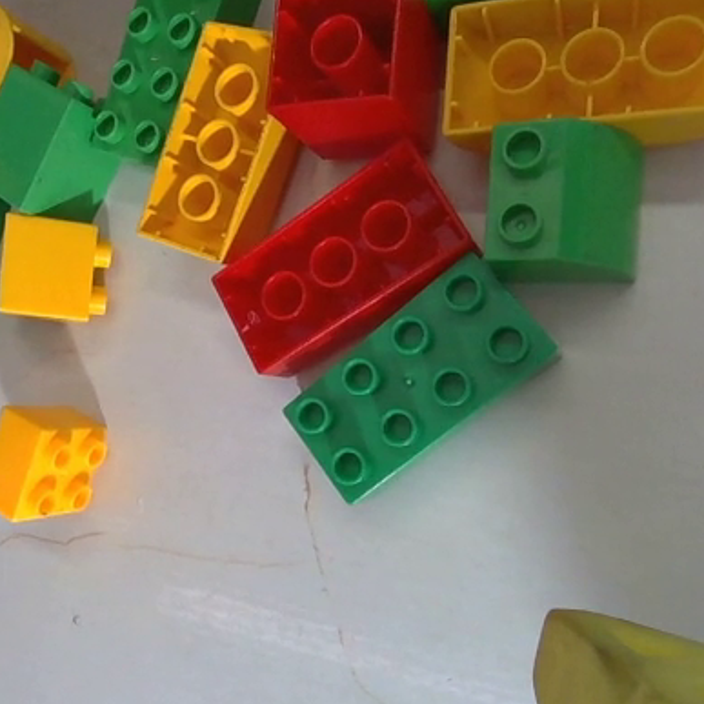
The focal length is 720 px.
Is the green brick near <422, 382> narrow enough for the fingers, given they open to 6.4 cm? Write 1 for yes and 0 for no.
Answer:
1
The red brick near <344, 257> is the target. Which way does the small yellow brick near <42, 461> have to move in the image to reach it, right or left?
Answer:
right
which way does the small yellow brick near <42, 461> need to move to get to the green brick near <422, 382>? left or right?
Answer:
right
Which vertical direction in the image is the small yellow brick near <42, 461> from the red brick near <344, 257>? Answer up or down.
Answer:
down
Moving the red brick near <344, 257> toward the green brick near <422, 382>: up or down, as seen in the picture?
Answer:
down
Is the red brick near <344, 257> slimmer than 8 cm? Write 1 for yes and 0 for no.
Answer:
1
